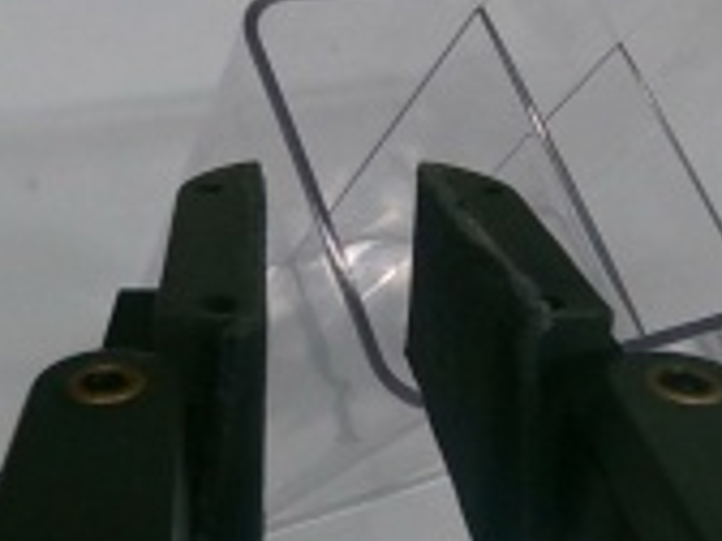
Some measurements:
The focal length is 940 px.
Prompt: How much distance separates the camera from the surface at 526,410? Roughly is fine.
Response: 8 centimeters

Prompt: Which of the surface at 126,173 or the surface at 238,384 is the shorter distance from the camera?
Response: the surface at 238,384

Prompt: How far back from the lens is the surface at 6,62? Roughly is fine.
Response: 22 centimeters

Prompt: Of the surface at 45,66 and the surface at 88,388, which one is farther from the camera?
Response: the surface at 45,66

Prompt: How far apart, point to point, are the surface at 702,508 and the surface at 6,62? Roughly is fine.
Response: 20 centimeters

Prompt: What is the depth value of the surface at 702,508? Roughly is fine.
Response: 6 centimeters

